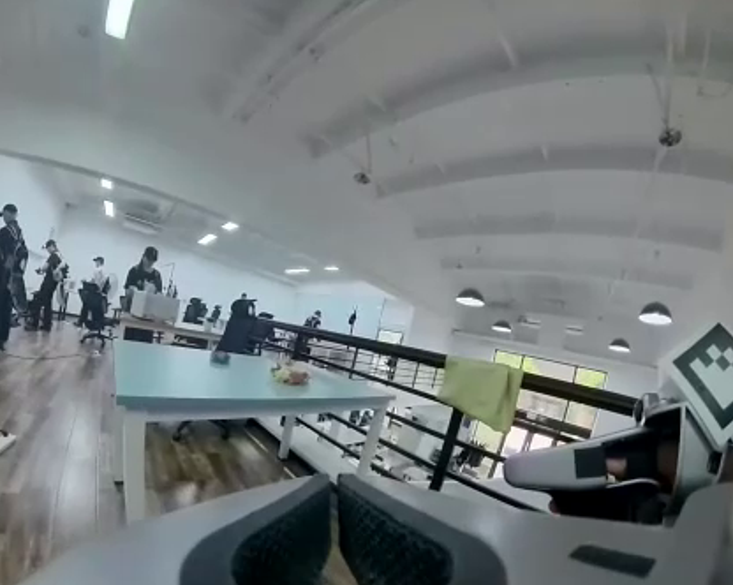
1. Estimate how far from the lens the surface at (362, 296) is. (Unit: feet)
Close to 20.5 ft.
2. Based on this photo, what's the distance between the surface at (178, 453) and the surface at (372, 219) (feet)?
15.1 ft
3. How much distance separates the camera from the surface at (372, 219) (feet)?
I'd estimate 16.3 ft.
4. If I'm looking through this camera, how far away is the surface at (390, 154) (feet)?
Close to 12.6 ft.
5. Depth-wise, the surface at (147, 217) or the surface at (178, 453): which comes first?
That would be the surface at (178, 453).
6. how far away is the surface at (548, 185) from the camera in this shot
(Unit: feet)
11.7 ft, roughly.
